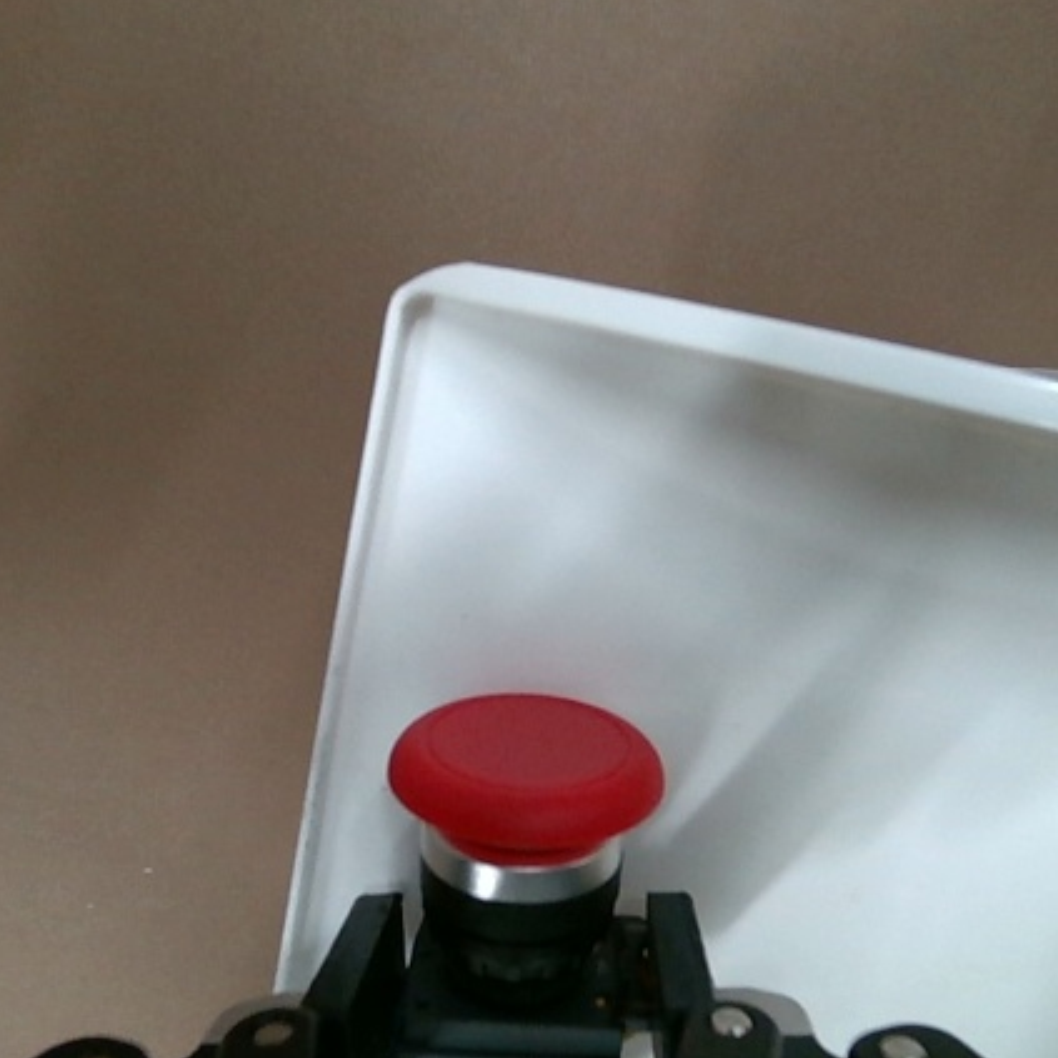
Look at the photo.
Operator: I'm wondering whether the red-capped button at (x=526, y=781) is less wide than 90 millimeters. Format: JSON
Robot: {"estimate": true}
